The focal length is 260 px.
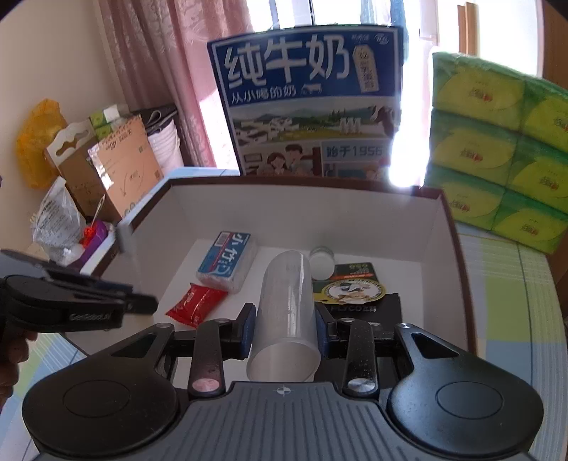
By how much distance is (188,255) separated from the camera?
38.9cm

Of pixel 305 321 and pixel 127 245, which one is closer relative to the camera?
pixel 305 321

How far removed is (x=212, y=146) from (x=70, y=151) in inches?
33.05

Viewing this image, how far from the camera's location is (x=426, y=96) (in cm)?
28.0

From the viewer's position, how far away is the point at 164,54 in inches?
42.01

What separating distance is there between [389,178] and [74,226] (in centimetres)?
116.4

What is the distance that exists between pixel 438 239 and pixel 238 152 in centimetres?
27.4

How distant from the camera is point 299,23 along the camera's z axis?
100.3cm

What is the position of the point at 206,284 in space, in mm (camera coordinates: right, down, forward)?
(-99, 51, 327)

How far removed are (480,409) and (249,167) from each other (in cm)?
36.7

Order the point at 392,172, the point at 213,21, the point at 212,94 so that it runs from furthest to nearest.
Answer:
the point at 212,94 > the point at 213,21 > the point at 392,172

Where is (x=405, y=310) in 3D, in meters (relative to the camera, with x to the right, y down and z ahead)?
(0.140, 0.075, 0.277)

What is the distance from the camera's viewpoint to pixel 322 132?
0.312 m

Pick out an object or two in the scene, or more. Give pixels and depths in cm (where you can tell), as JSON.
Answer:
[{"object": "round-printed pouch", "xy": [351, 289], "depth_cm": 26.2}, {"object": "clear cup", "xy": [286, 312]}, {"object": "milk carton", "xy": [309, 103], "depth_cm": 28.6}, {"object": "small jar", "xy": [322, 259], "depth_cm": 29.5}, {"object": "black carton", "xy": [387, 309], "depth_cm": 23.6}]

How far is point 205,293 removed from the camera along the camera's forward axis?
303 millimetres

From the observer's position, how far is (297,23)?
39.58 inches

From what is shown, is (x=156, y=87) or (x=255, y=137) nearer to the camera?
(x=255, y=137)

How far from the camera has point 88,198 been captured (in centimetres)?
94.1
